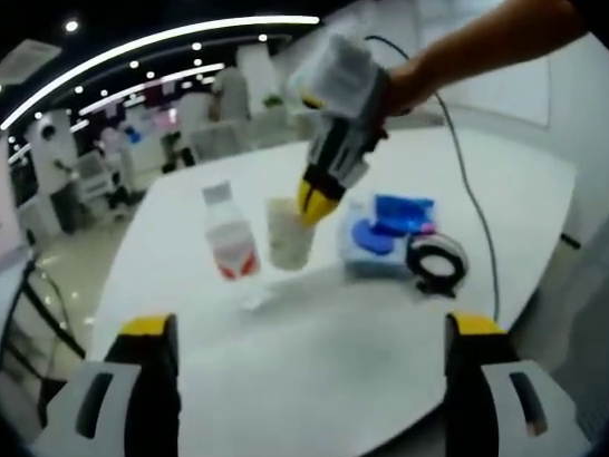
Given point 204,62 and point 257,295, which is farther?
point 204,62

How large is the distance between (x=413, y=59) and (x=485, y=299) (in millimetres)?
328

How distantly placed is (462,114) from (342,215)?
2521 mm

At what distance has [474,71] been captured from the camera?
161 millimetres

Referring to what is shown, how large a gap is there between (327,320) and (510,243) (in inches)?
15.69

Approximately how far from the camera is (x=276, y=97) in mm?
3281

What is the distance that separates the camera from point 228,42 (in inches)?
158.99

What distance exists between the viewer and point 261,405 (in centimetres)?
19.2

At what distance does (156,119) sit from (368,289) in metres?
3.52

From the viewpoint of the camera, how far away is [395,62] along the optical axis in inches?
99.13

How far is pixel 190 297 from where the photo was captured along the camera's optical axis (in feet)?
1.10

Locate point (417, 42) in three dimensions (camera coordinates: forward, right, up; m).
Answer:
(2.031, 1.410, 2.316)

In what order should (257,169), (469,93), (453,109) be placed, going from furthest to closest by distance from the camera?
(453,109) → (469,93) → (257,169)

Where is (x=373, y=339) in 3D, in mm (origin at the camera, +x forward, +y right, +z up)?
(251, 80, -132)

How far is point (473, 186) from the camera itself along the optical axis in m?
0.58

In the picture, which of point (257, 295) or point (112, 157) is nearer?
point (257, 295)

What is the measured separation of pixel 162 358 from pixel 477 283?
390 millimetres

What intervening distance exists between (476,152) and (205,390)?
136.3cm

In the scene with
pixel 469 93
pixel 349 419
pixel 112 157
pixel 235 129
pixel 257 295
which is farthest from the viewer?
pixel 112 157

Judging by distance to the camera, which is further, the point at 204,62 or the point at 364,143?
the point at 204,62

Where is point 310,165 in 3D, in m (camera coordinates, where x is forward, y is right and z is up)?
(0.264, 0.007, 0.072)

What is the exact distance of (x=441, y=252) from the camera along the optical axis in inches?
14.01

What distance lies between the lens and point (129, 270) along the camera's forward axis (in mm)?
395
